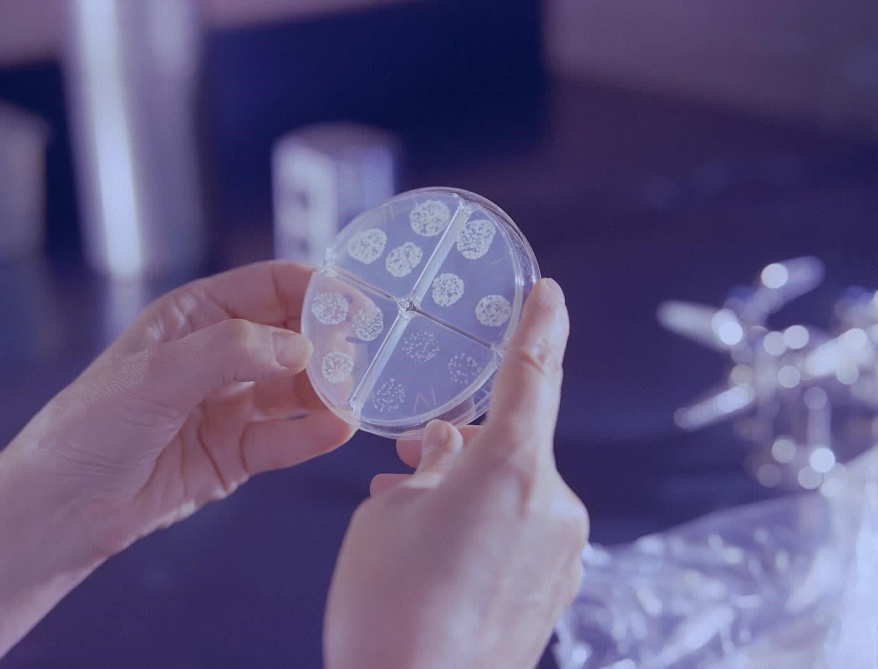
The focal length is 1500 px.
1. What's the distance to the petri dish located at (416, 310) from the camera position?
20.6 inches
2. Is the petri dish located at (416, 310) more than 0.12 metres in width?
no
